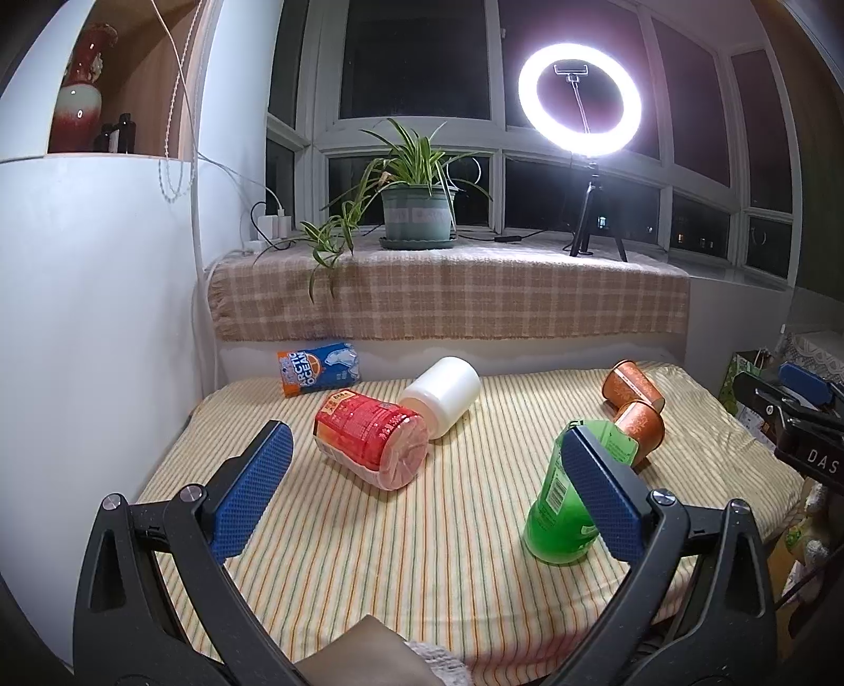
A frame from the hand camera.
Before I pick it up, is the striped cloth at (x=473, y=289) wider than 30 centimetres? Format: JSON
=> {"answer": false}
